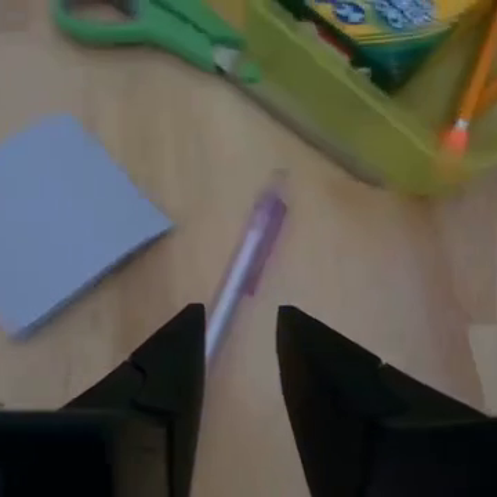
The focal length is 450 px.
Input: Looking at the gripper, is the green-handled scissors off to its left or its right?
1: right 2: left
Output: 2
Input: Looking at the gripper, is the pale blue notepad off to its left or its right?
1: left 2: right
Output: 1
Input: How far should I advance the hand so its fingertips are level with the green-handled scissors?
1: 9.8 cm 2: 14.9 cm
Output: 2
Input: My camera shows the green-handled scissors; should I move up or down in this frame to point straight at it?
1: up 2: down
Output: 1
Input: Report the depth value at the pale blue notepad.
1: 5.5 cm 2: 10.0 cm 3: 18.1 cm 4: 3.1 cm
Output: 3
